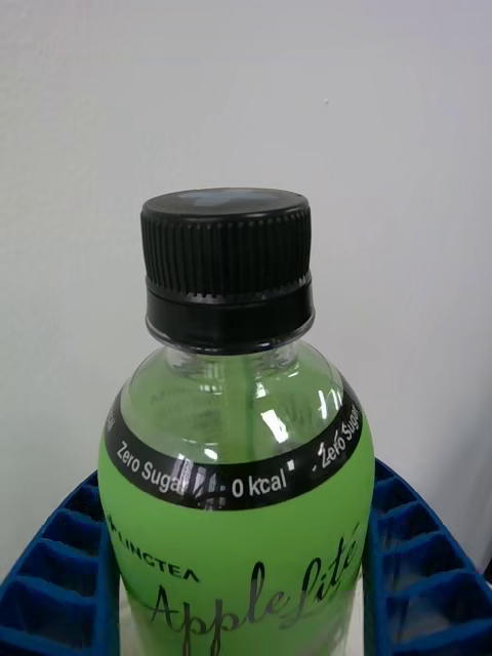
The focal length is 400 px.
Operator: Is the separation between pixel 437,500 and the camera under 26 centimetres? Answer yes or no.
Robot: No.
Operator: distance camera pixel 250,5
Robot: The depth is 22.2 centimetres.
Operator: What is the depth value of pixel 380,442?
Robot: 46.7 centimetres, roughly.
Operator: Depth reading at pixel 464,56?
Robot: Somewhere near 34.6 centimetres.
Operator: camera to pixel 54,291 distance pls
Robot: Its depth is about 21.0 centimetres.
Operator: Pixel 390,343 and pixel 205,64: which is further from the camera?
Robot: It would be pixel 390,343.
